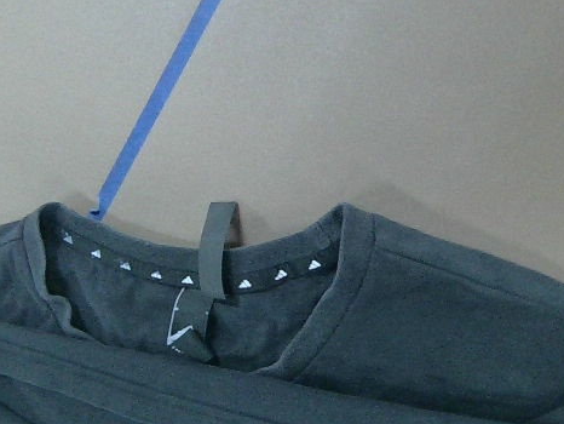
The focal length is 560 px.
- what depth is the collar @ <148, 255> at
Not visible? Then just say 'n/a'.
- 31.6 centimeters
